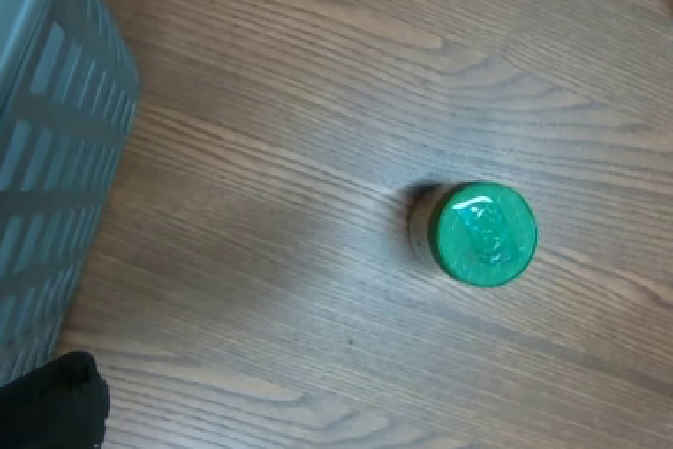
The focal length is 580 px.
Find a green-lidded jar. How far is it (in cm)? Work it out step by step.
Position in the image: (476, 234)
Edge pixels: (474, 182), (474, 285)
Span in the image = 285 - 182 = 103 px
True span ≈ 6.3 cm
Distance = focal length × true span / span in the image = 580 × 6.3 / 103 = 35.5 cm
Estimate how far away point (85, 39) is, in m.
0.232
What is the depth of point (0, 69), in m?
0.149
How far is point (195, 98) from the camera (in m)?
0.411
